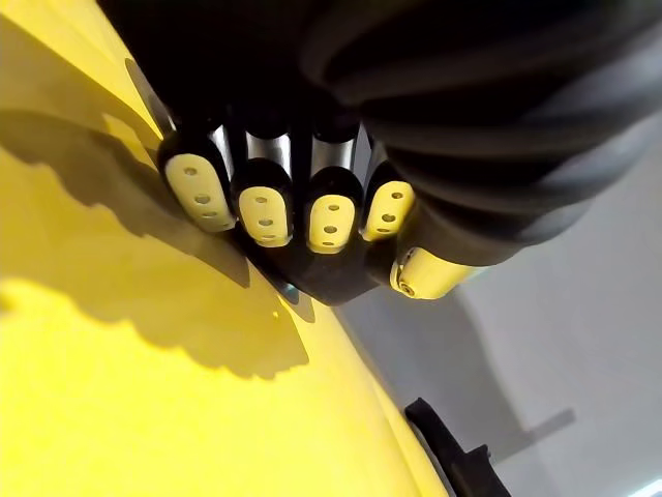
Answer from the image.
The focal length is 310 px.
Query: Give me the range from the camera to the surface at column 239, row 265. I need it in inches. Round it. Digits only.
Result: 3
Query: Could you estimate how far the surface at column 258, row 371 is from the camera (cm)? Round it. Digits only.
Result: 6
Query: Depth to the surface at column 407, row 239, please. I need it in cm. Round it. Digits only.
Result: 9
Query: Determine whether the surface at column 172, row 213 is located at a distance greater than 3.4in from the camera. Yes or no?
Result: No.
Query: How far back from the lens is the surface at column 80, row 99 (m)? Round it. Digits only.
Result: 0.08
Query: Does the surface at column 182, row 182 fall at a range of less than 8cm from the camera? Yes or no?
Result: Yes.
